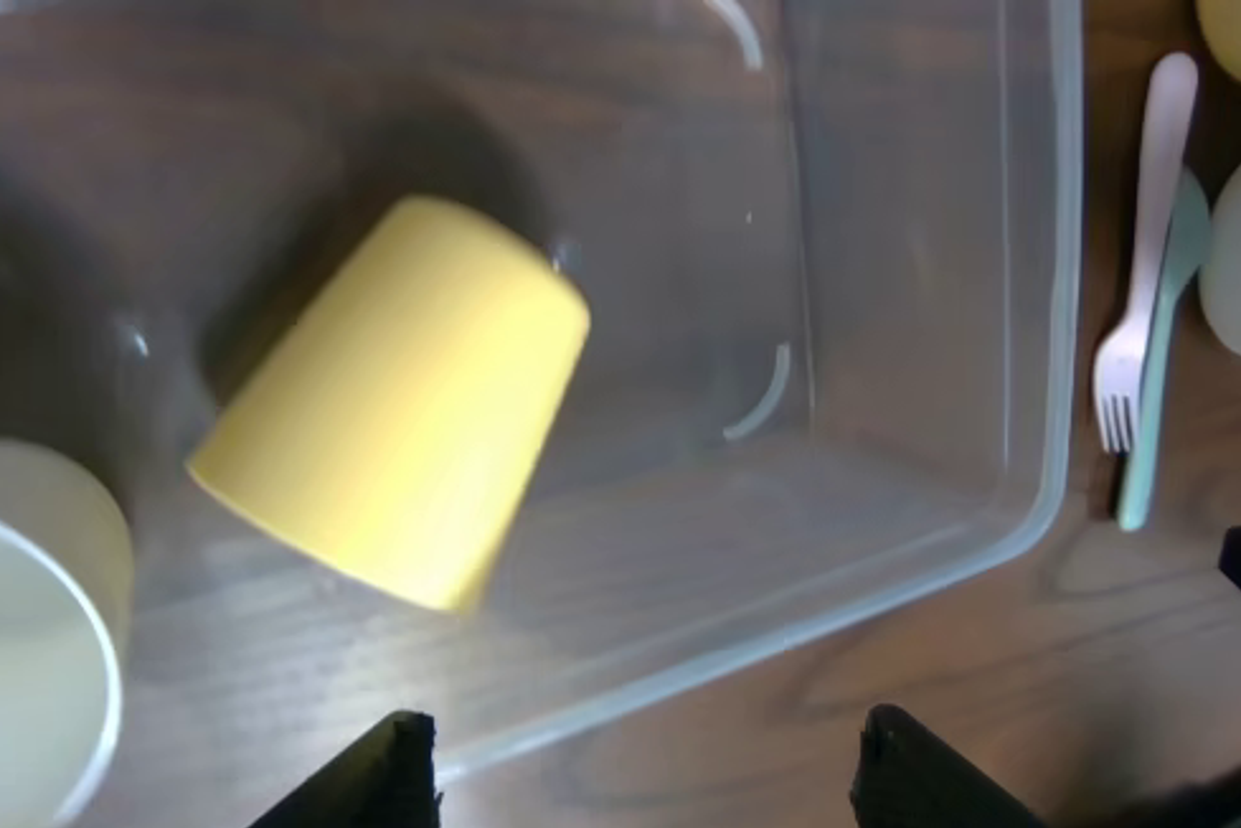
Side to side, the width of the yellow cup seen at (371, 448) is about six centimetres.
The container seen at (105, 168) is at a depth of twenty centimetres.
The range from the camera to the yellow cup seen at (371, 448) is seventeen centimetres.
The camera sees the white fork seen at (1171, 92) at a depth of thirty-three centimetres.
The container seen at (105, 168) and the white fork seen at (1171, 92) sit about thirty-eight centimetres from each other.
